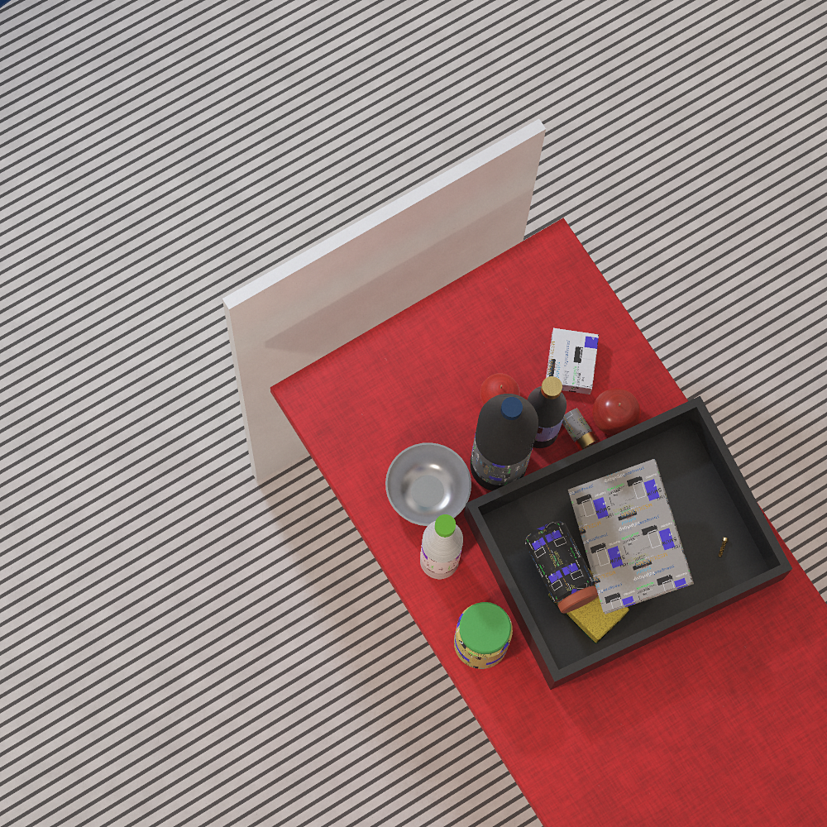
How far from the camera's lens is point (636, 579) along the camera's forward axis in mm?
3268

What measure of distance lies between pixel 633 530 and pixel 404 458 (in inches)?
14.59

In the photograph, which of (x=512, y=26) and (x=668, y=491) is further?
(x=512, y=26)

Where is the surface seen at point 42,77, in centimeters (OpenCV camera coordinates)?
(-76.1, -69.0, 452.8)

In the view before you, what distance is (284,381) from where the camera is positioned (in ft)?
11.337

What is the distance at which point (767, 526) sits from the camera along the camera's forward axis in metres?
3.332

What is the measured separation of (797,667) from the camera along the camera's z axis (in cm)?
334.8

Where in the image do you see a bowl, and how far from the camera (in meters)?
(427, 483), 3.411 meters

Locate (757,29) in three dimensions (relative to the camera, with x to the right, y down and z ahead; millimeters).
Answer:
(718, -801, 4600)

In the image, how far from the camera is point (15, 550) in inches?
167.13

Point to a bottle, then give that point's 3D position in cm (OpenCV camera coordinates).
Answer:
[441,547], at (4.0, 19.6, 321.6)

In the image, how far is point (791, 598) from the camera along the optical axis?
337.8 centimetres

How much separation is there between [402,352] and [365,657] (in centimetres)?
92.3

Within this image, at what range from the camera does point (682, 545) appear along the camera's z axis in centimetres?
339.4

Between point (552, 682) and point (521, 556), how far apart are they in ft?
0.688

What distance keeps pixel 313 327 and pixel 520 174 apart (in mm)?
423

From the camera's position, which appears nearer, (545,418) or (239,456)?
(545,418)

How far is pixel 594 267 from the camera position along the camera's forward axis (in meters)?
3.523

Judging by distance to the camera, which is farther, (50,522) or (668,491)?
(50,522)
